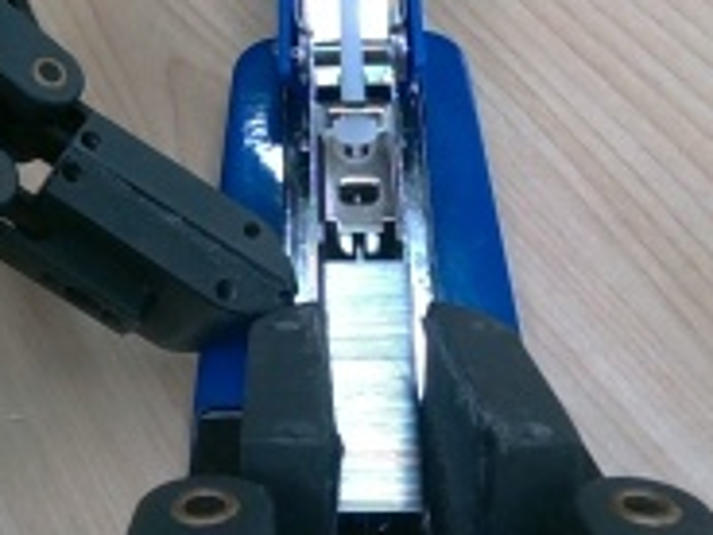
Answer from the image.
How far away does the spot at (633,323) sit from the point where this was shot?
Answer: 6 in
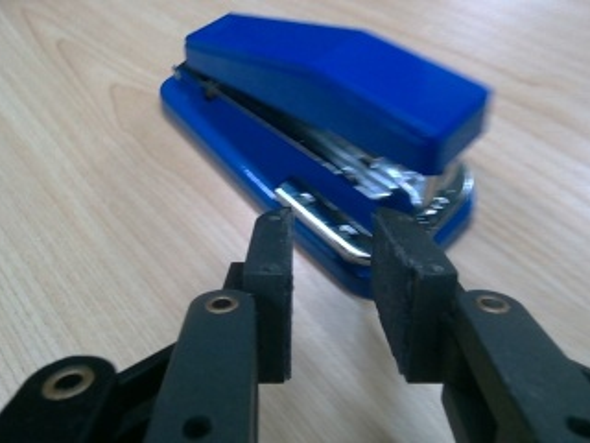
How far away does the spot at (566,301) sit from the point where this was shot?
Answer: 5 in
